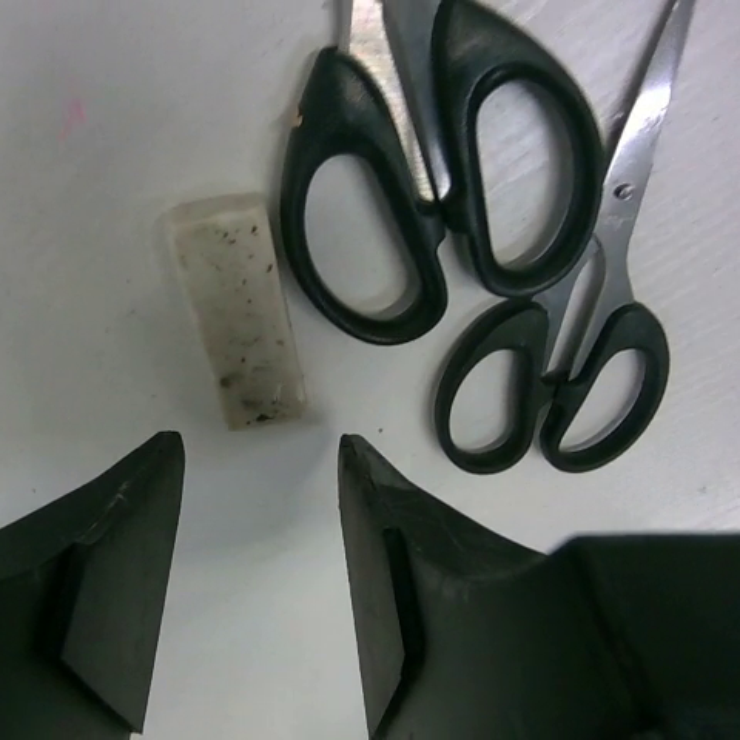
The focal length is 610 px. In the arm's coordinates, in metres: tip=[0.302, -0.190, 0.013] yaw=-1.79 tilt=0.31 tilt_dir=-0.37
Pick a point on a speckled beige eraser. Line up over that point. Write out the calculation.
Speckled beige eraser: at (235, 330)
Spot straight below the gripper: (257, 439)
Gap right in the image ≈ -0.004 m
Gap up in the image ≈ 0.032 m
Image right, in the arm's axes = (cos(yaw), sin(yaw)) = (cos(-1.79), sin(-1.79)) = (-0.217, -0.976)
Image up, in the arm's axes = (-sin(yaw), cos(yaw)) = (0.976, -0.217)
Move = gap right × image right + gap up × image up = -0.004 × (-0.217, -0.976) + 0.032 × (0.976, -0.217) = (0.032, -0.003) m
Goal = tip + move = (0.302, -0.190) + (0.032, -0.003) = (0.334, -0.193) m
Distance to move = √(0.032² + (-0.003)²) = 0.032 m
Already lined up (within 0.02 m)? 0.032 ≥ 0.02, so no
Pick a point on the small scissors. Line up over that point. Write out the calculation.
Small scissors: at (552, 389)
Spot straight below the gripper: (257, 439)
Gap right in the image ≈ 0.076 m
Gap up in the image ≈ 0.008 m
Image right, in the arm's axes = (cos(yaw), sin(yaw)) = (cos(-1.79), sin(-1.79)) = (-0.217, -0.976)
Image up, in the arm's axes = (-sin(yaw), cos(yaw)) = (0.976, -0.217)
Move = gap right × image right + gap up × image up = 0.076 × (-0.217, -0.976) + 0.008 × (0.976, -0.217) = (-0.009, -0.076) m
Goal = tip + move = (0.302, -0.190) + (-0.009, -0.076) = (0.293, -0.266) m
Distance to move = √((-0.009)² + (-0.076)²) = 0.077 m
Already lined up (within 0.02 m)? 0.077 ≥ 0.02, so no
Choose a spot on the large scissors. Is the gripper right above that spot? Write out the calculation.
Large scissors: at (432, 170)
Spot straight below the gripper: (257, 439)
Gap right in the image ≈ 0.037 m
Gap up in the image ≈ 0.065 m
Image right, in the arm's axes = (cos(yaw), sin(yaw)) = (cos(-1.79), sin(-1.79)) = (-0.217, -0.976)
Image up, in the arm's axes = (-sin(yaw), cos(yaw)) = (0.976, -0.217)
Move = gap right × image right + gap up × image up = 0.037 × (-0.217, -0.976) + 0.065 × (0.976, -0.217) = (0.055, -0.050) m
Goal = tip + move = (0.302, -0.190) + (0.055, -0.050) = (0.357, -0.240) m
Distance to move = √(0.055² + (-0.050)²) = 0.074 m
Lined up (within 0.02 m)? 0.074 ≥ 0.02, so no
